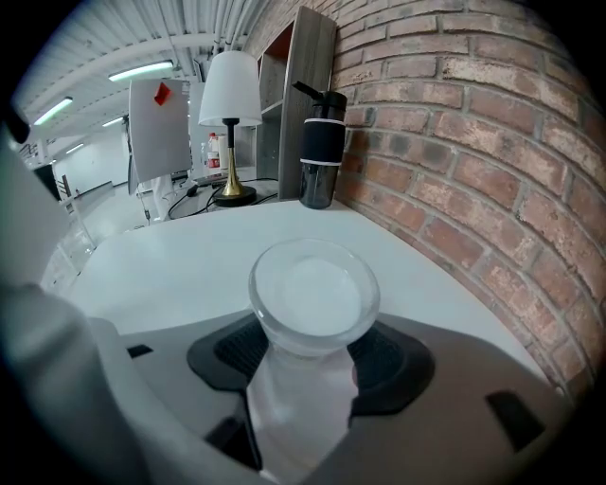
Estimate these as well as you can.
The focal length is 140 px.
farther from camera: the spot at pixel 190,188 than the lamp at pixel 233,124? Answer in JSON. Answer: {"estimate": true}
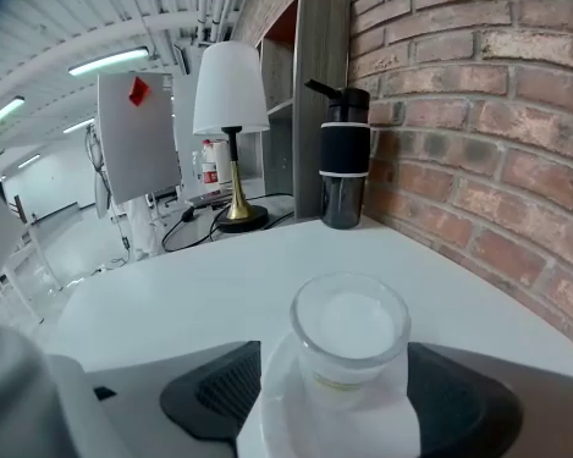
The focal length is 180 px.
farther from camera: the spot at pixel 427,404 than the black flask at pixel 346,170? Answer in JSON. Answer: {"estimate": false}
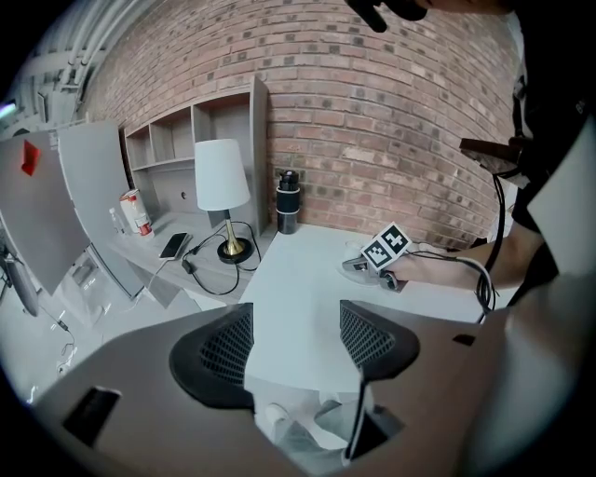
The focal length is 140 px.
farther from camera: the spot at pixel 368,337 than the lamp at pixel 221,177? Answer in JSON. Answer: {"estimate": false}
